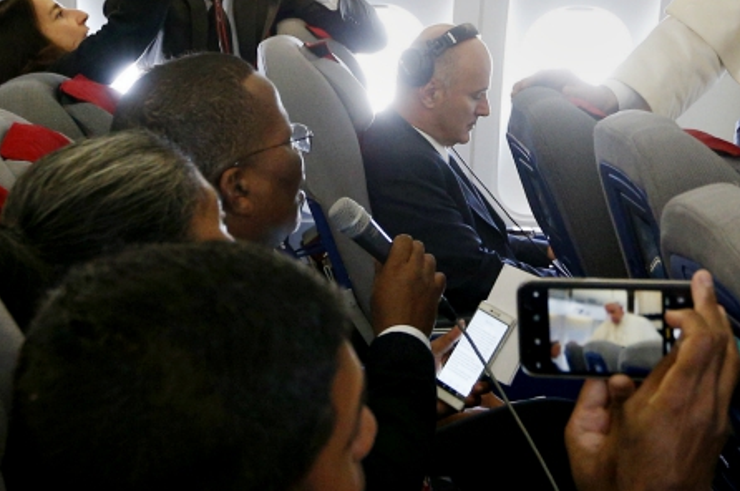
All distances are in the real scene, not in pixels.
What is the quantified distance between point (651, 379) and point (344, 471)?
0.43 metres

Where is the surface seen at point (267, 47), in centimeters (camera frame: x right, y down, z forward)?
(-29, -56, 310)

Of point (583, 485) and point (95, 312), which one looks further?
point (583, 485)

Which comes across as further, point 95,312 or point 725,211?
point 725,211

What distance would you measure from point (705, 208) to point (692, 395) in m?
0.27

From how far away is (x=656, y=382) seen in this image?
128 cm

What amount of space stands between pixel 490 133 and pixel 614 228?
431cm

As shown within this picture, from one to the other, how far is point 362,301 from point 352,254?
17 centimetres

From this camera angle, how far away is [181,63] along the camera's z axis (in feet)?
7.15

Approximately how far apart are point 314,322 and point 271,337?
6 centimetres

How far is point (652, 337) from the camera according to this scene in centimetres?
135

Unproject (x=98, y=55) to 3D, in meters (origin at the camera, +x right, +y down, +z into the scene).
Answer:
(-0.84, -0.58, 3.35)

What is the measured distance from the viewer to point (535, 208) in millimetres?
3189

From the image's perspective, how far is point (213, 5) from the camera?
14.4ft

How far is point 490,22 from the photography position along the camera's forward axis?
20.6 feet

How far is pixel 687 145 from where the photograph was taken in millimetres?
1802

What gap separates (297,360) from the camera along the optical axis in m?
0.94

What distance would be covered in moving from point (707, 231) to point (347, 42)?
11.7ft

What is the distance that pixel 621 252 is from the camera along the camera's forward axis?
259 centimetres

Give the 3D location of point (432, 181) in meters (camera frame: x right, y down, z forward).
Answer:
(0.17, -0.18, 3.17)
